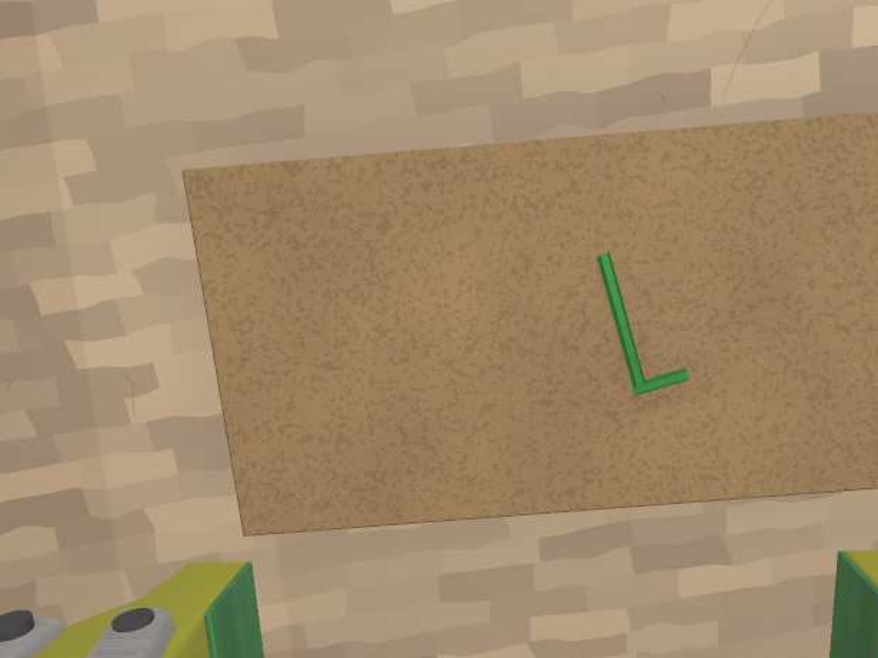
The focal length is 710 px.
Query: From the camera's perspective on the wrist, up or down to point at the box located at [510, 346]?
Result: Up, toward the box located at [510, 346].
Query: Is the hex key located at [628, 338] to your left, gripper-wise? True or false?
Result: False.
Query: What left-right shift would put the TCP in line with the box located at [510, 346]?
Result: Should be 0.8 cm to the left.
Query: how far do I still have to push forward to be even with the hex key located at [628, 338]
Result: 11.2 cm more.
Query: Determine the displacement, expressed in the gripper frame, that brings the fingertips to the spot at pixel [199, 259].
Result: Looks like 9.9 cm to the left, 4.7 cm up and 11.3 cm forward.
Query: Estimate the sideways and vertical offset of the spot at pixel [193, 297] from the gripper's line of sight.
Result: 11.9 cm to the left and 3.2 cm up, then it's aligned.
